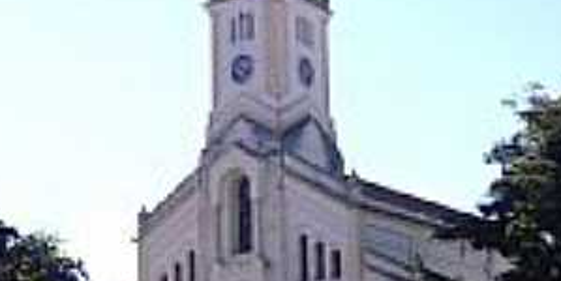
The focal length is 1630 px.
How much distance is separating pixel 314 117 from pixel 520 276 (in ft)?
68.7

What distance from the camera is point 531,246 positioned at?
46525mm

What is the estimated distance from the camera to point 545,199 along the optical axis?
4617 centimetres

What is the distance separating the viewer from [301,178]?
195 feet

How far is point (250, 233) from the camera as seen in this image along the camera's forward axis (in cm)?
6037

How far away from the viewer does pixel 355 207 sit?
190ft

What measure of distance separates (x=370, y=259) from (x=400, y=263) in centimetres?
110

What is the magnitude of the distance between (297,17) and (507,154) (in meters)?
19.6

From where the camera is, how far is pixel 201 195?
202ft

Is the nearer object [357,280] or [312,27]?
[357,280]

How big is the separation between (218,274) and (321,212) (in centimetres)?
461

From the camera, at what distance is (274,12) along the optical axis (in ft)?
215

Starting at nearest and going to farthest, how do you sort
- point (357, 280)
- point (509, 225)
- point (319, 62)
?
1. point (509, 225)
2. point (357, 280)
3. point (319, 62)

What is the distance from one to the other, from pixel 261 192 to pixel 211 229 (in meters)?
2.54

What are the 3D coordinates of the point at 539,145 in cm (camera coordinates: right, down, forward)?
(752, 14, 4735)

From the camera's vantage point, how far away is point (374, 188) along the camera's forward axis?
207 feet

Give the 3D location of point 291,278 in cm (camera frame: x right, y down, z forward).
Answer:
(41, 500, 5924)

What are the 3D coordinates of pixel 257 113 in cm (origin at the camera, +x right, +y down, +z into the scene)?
(-89, -108, 6494)

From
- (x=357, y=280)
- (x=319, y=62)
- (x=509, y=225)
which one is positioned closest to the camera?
(x=509, y=225)

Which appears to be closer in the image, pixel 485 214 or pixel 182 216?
pixel 485 214

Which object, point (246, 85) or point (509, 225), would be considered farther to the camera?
point (246, 85)

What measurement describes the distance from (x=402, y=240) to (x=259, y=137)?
6846mm

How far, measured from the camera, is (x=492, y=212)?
4862 centimetres
